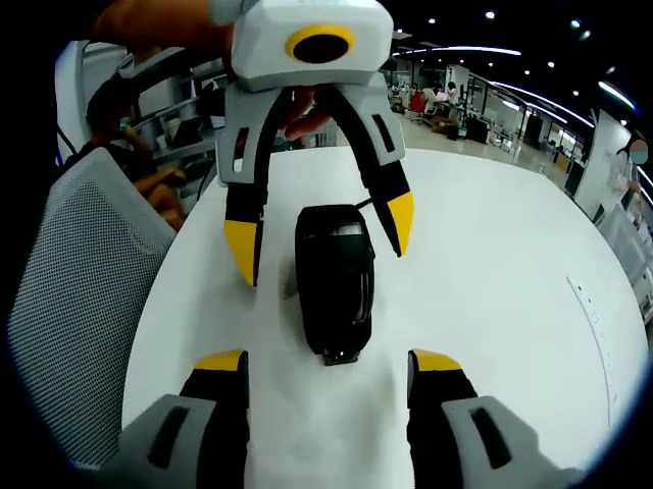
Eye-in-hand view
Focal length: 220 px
<question>The spot at pixel (273, 326) and the spot at pixel (177, 139): which is further from the camera?</question>
<answer>The spot at pixel (177, 139)</answer>
<question>The spot at pixel (255, 416) and the spot at pixel (149, 263): which is further from the camera?</question>
<answer>The spot at pixel (149, 263)</answer>
<question>The spot at pixel (159, 197) and the spot at pixel (449, 365): which is further from the camera?</question>
<answer>The spot at pixel (159, 197)</answer>
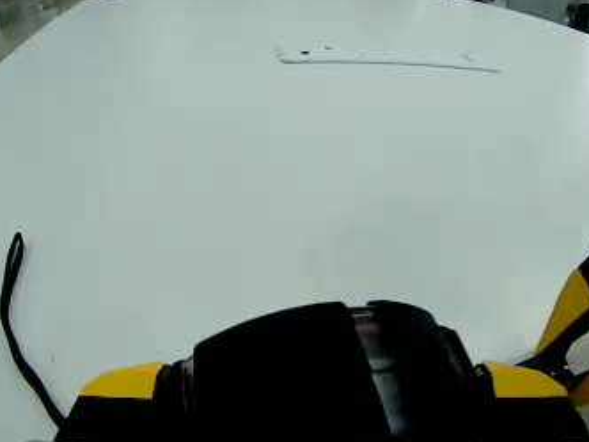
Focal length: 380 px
<question>The spot at pixel (320, 272) and the spot at pixel (114, 0): which is further from the camera?</question>
<answer>The spot at pixel (114, 0)</answer>
<question>The spot at pixel (378, 0) and the spot at pixel (582, 146): which is further from the camera?</question>
<answer>The spot at pixel (378, 0)</answer>
<question>The spot at pixel (502, 66) and the spot at pixel (380, 78): which is further from the camera?</question>
<answer>The spot at pixel (502, 66)</answer>
